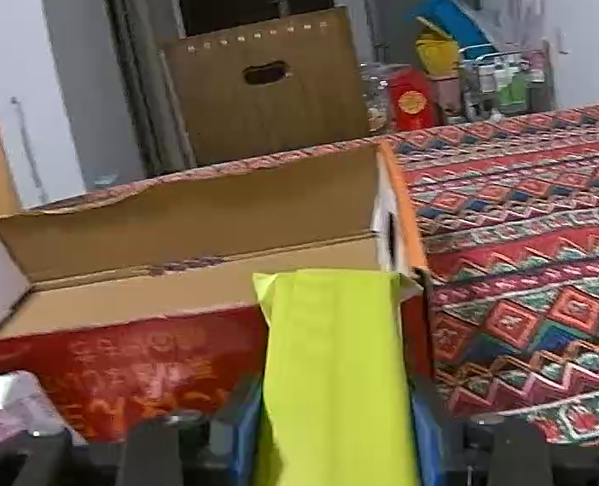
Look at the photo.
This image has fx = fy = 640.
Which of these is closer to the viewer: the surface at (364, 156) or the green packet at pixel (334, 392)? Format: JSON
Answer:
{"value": "green packet at pixel (334, 392)"}
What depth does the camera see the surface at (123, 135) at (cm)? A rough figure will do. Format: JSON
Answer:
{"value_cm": 341}
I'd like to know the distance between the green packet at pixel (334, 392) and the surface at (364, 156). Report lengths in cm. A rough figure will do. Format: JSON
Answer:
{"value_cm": 33}
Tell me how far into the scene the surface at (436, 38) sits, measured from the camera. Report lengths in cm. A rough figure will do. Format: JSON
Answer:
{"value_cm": 265}
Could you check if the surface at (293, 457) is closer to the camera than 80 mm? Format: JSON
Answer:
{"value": false}
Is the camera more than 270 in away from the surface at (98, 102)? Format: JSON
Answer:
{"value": false}
